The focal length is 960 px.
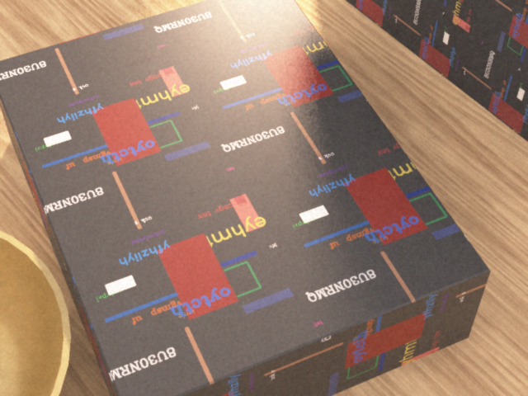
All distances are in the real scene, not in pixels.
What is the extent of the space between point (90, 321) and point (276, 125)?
0.438 feet

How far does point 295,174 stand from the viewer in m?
0.442

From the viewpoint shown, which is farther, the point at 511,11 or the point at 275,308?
the point at 511,11

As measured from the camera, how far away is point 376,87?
1.832 ft

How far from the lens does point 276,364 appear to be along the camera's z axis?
38.8 cm

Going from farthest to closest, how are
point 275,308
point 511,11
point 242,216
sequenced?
point 511,11 > point 242,216 > point 275,308

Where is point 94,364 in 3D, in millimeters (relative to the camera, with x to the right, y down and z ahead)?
(-79, 77, 446)

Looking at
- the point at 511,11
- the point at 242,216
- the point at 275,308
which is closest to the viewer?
the point at 275,308

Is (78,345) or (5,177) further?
(5,177)

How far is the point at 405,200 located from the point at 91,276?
14.3 cm

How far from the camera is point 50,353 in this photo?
0.417m

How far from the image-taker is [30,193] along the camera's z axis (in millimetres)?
509

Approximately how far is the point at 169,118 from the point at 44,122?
60mm

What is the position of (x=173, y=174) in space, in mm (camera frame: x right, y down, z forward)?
(-42, -11, 442)

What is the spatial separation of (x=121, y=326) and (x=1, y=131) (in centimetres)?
19.3

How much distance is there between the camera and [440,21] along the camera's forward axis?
539mm

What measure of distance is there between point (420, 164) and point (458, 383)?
132mm

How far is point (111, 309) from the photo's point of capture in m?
0.396

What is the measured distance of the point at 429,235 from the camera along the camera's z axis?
42.0cm

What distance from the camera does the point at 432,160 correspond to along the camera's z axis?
0.524 metres

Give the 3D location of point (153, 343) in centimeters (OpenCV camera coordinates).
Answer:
(-4.4, 5.9, 38.7)

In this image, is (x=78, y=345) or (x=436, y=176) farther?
(x=436, y=176)

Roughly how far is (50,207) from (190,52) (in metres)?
0.117
